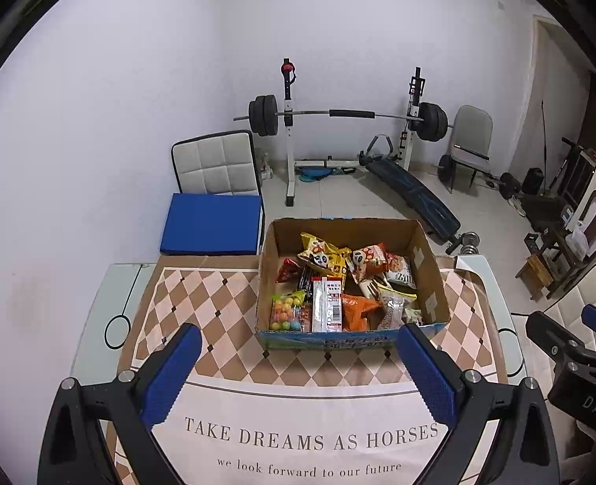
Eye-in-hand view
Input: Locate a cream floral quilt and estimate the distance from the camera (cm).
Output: I can't spot any cream floral quilt.
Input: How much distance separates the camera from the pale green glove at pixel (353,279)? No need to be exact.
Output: There isn't a pale green glove in this view.
Input: Find a checked cloth and give the pixel.
Output: (217,302)
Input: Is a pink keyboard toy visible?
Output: No.
Input: Taking 75 cm as the threshold, is the open cardboard box beyond it from the camera?
Output: No.
